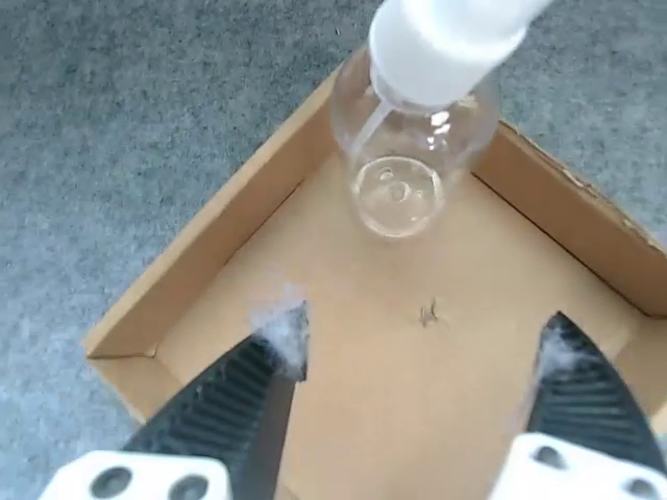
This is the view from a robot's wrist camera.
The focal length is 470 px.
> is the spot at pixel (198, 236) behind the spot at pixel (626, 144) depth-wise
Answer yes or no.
No
